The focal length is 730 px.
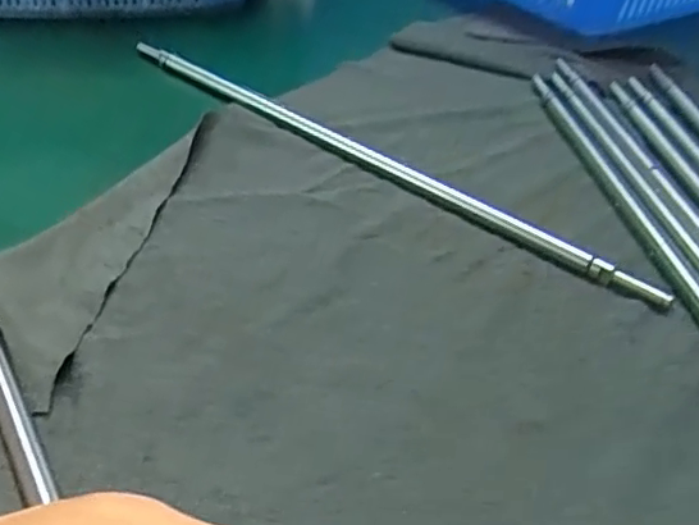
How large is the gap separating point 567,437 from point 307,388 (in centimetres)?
7.1

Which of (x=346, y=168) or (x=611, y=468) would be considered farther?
(x=346, y=168)

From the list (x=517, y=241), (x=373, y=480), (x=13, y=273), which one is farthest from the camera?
(x=517, y=241)

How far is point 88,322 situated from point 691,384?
17.6cm

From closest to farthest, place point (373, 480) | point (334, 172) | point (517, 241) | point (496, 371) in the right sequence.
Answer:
point (373, 480)
point (496, 371)
point (517, 241)
point (334, 172)

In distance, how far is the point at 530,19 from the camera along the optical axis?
15.76 inches

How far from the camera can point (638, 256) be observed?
0.254m

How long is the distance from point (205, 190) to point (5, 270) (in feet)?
0.261

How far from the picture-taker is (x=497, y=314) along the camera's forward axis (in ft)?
0.747

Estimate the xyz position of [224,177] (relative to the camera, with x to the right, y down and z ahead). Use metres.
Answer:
(-0.049, -0.034, 0.289)

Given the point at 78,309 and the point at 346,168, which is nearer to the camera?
the point at 78,309

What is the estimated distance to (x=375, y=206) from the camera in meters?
0.276

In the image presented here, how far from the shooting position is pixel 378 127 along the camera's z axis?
12.81 inches

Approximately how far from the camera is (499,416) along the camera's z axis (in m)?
0.195

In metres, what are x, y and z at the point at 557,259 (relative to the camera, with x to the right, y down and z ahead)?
(0.070, -0.001, 0.246)

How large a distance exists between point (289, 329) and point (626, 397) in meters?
0.098

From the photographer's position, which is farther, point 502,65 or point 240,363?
point 502,65

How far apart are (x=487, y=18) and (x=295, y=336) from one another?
0.906 ft

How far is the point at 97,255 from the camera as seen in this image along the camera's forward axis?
0.247 metres

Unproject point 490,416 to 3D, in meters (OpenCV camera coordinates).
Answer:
(0.038, 0.041, 0.195)

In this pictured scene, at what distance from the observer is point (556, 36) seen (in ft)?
1.274

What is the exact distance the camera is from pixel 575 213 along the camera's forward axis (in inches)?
10.88

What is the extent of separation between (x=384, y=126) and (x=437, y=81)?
0.050 m
